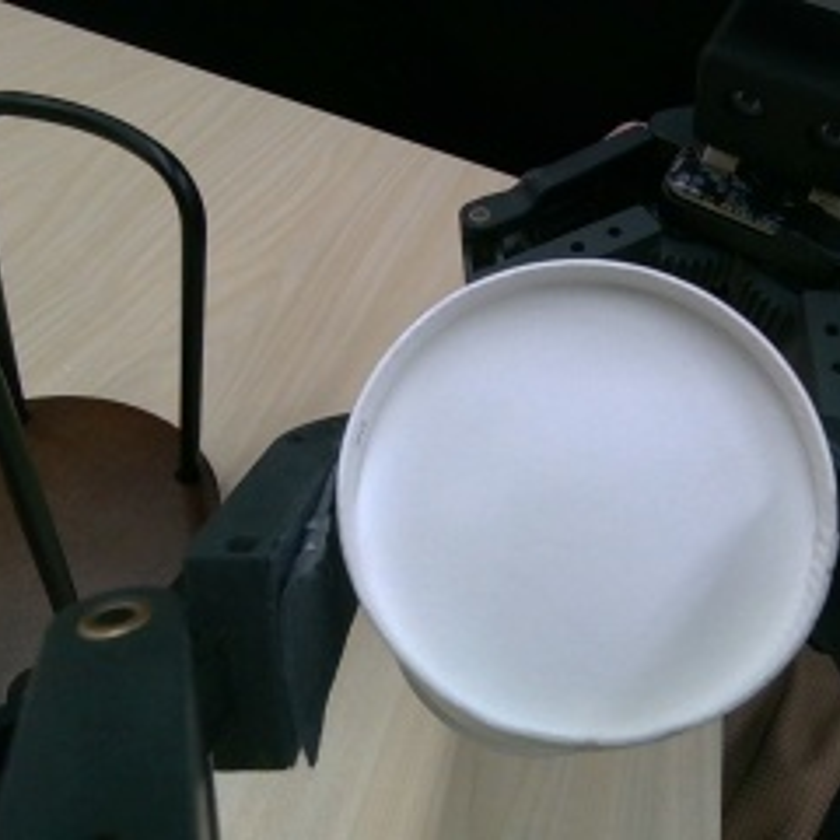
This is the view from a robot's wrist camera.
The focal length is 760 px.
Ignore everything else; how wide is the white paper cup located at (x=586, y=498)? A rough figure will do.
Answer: 2 inches.
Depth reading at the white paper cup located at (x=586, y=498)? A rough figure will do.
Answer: 3 inches.
